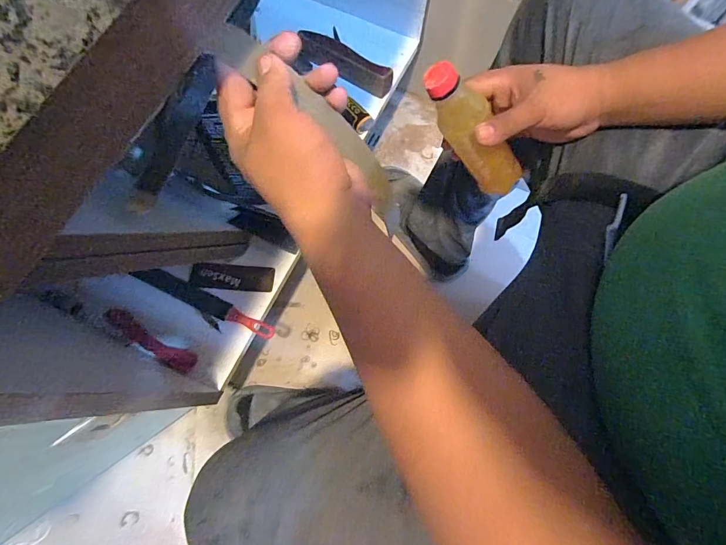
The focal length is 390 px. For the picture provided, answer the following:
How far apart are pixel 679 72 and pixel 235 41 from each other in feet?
1.137

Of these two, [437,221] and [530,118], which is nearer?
[530,118]

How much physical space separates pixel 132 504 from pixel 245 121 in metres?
0.751

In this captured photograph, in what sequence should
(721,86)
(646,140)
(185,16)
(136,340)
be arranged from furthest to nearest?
(136,340), (646,140), (721,86), (185,16)

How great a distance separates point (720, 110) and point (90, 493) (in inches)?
39.30

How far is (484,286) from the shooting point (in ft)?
2.570

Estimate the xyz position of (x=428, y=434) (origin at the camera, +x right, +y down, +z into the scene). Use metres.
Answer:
(0.033, 0.082, 0.195)

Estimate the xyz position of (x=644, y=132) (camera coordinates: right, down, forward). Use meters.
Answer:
(0.264, -0.131, 0.363)

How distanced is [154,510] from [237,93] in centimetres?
75.0

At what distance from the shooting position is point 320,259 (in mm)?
229

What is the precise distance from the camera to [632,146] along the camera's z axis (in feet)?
1.187

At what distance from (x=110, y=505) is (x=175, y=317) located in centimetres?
38.2

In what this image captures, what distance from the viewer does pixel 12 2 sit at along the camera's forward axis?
0.123 meters

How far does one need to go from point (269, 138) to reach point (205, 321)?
455 mm

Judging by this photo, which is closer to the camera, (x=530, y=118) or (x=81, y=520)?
(x=530, y=118)

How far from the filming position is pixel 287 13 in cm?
80.1

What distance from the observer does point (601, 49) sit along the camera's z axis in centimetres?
39.1

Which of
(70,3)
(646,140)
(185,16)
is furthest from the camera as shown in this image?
(646,140)

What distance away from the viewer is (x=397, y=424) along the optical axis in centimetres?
20.3

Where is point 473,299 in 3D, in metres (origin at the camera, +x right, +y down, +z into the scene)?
(0.221, 0.055, 0.775)

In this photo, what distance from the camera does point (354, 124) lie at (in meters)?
0.710

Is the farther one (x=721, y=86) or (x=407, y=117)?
(x=407, y=117)

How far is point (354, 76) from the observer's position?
2.444ft
